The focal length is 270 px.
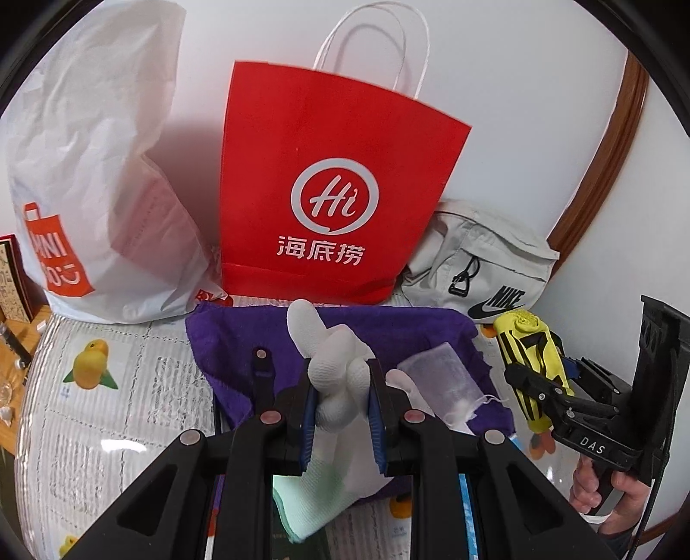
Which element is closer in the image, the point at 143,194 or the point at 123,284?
the point at 143,194

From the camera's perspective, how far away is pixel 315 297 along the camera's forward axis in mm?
342

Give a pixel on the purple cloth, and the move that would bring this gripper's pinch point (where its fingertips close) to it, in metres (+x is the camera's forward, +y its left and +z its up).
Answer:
(242, 345), offset (0.137, 0.105, -0.014)

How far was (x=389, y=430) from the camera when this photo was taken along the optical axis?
0.068 metres

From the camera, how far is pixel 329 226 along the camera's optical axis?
26.8cm

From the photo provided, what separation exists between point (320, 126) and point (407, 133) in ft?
0.259

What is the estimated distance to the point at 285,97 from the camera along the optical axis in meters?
0.165

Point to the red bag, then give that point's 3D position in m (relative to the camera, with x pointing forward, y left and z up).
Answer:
[332, 185], at (0.233, 0.008, 0.107)

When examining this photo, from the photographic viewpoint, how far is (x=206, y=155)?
269 mm

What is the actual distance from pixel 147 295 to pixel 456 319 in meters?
0.399

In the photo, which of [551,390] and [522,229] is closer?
[551,390]

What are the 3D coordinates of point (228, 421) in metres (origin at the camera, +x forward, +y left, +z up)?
(0.208, 0.102, -0.111)

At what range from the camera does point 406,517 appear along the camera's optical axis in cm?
19.6

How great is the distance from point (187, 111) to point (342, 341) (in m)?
0.332

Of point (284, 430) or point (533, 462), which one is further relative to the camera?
point (533, 462)

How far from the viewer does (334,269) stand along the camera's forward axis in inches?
12.28

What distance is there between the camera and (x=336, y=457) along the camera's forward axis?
0.418 ft

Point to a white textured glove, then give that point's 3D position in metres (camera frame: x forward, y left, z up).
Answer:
(341, 379), at (0.101, 0.000, -0.031)

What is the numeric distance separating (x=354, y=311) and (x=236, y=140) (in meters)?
0.229

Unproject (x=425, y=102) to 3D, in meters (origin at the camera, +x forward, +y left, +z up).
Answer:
(0.278, -0.117, 0.273)
